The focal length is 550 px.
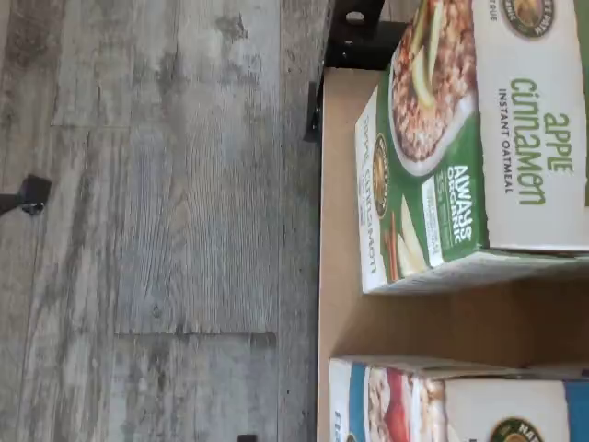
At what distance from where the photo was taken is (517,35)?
0.211 m

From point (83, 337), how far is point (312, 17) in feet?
1.147

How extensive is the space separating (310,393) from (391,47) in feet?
0.897

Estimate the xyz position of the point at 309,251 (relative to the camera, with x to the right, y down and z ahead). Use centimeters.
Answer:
(0.6, 1.8, 47.7)

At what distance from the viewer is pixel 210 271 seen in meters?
0.468

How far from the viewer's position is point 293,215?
0.483 m

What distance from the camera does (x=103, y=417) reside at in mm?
439

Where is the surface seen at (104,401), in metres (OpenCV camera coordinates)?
(-0.156, 0.135, 0.441)

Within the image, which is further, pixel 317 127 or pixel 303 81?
pixel 303 81

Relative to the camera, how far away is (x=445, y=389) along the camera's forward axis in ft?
0.603

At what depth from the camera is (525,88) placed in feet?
0.681

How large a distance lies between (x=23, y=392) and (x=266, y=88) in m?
0.324

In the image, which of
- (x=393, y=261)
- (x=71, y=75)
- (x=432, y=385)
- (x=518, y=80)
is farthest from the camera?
(x=71, y=75)

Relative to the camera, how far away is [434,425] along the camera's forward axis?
0.604ft

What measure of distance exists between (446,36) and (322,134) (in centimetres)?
20.0

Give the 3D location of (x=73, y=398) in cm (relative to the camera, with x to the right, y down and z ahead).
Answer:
(-18.1, 13.1, 44.1)

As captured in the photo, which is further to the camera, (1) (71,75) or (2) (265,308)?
(1) (71,75)

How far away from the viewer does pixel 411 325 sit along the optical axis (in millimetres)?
389

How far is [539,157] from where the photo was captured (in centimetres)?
20.4

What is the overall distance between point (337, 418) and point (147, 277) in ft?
0.699

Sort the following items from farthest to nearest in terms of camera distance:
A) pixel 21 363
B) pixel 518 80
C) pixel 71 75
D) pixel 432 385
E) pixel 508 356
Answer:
pixel 71 75
pixel 21 363
pixel 508 356
pixel 518 80
pixel 432 385

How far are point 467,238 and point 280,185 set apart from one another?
0.300 metres

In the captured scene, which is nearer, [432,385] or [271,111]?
[432,385]
